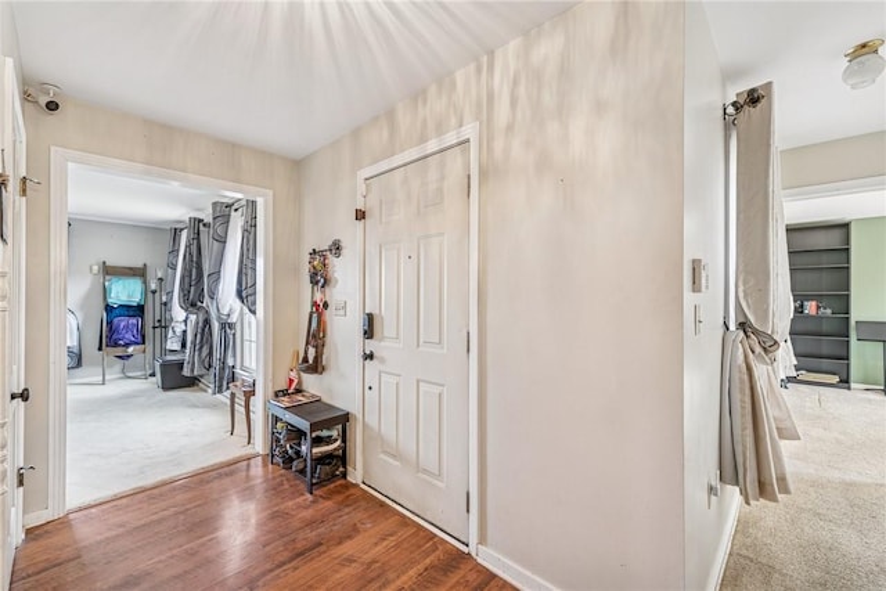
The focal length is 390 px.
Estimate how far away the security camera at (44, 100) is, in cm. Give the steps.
Endpoints: (23, 93), (59, 93)
Actual size ≈ 20.7 cm
Size in the image = 59 - 23 = 36 px
Depth = focal length · actual size / size in the image = 390 · 20.7 / 36 = 224.2 cm
